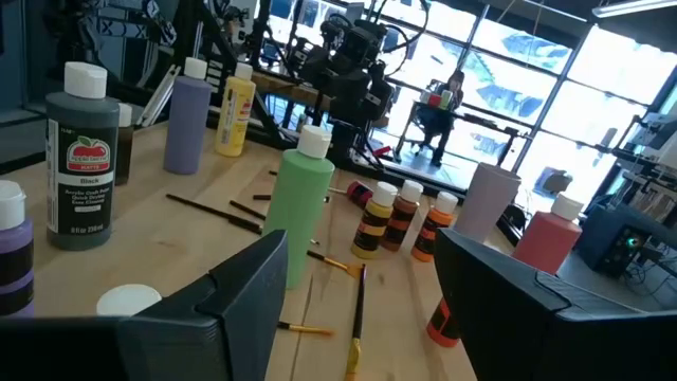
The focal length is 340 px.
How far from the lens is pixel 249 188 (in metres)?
0.53

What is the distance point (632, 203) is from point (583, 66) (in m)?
1.99

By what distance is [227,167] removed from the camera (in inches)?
22.80

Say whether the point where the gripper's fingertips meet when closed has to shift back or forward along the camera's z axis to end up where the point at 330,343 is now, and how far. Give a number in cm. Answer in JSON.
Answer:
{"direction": "forward", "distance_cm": 19.4}

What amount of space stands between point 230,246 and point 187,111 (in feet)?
0.68

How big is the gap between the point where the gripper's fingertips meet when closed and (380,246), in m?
0.39

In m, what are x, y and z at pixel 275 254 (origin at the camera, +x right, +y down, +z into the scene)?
(-0.016, 0.017, 0.088)

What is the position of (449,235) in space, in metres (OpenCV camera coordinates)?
(0.034, 0.014, 0.103)

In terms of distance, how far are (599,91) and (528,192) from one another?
4.929ft

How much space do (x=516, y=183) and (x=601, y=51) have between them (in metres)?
4.93

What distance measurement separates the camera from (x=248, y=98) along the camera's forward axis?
595 mm

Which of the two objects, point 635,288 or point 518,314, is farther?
point 635,288

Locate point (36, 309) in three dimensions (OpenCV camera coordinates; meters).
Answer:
(-0.218, 0.089, 0.247)

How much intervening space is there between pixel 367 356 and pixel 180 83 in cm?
40.3

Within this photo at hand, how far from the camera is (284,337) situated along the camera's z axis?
0.29m

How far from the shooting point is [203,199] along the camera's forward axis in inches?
18.10

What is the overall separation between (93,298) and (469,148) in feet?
16.07

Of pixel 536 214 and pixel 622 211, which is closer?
pixel 536 214

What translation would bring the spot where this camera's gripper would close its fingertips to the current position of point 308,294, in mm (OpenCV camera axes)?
(-40, 92, 243)

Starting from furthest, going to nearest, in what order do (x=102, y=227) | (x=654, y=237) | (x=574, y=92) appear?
1. (x=574, y=92)
2. (x=654, y=237)
3. (x=102, y=227)

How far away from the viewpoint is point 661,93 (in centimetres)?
411.6

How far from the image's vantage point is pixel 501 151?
4.66 meters

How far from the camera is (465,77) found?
4527 millimetres

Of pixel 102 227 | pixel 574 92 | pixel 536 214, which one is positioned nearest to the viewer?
pixel 102 227

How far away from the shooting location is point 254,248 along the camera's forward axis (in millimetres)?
90

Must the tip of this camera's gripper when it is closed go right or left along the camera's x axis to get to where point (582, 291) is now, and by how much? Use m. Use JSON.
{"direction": "right", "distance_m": 0.038}

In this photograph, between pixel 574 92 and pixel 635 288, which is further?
pixel 574 92
